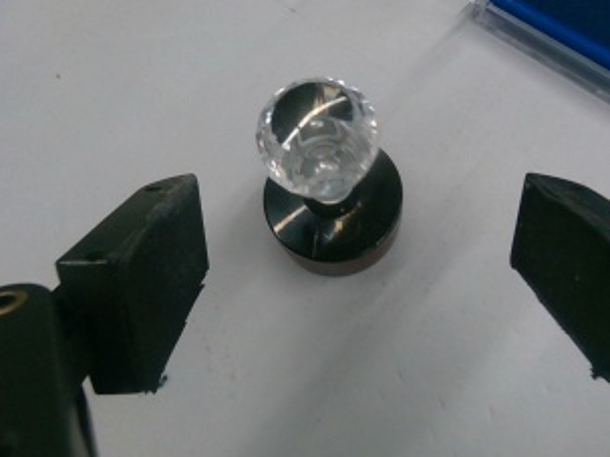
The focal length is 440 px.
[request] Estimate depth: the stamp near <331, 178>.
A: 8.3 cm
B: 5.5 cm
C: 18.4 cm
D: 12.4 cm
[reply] D
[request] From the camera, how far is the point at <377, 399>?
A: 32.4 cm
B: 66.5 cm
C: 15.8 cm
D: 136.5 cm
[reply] C
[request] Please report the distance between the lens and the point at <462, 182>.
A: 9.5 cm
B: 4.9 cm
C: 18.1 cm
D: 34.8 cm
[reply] C
